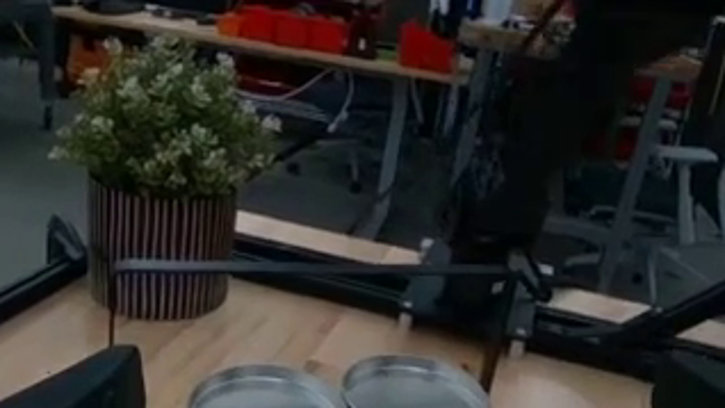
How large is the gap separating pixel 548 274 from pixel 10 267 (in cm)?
232.1

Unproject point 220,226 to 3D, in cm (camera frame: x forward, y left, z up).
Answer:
(65.6, 12.7, -2.1)

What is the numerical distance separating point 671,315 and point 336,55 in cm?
264.1

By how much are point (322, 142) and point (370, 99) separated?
0.39 metres

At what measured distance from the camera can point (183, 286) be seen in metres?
0.66

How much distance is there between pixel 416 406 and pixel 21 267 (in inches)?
102.88

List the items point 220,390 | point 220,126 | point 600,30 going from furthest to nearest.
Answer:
point 220,126 > point 600,30 > point 220,390

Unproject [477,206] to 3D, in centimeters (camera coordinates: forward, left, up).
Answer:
(64.7, -10.0, -0.3)

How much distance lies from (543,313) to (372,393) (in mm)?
451

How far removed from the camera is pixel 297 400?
31.9cm

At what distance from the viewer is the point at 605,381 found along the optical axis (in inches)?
26.41

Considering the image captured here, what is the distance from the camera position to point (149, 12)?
11.931 feet

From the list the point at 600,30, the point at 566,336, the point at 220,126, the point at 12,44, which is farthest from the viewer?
the point at 12,44

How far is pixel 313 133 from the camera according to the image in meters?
3.68

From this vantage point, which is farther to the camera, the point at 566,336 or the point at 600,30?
the point at 566,336

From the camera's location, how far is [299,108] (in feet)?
11.94

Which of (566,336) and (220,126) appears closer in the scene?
(220,126)

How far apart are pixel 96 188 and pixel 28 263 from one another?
2277 mm

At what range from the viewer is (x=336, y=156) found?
401.6cm

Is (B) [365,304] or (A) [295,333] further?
(B) [365,304]

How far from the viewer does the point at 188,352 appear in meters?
0.61

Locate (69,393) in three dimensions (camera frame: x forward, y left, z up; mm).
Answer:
(84, 34, -22)

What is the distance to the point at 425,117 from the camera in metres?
3.67
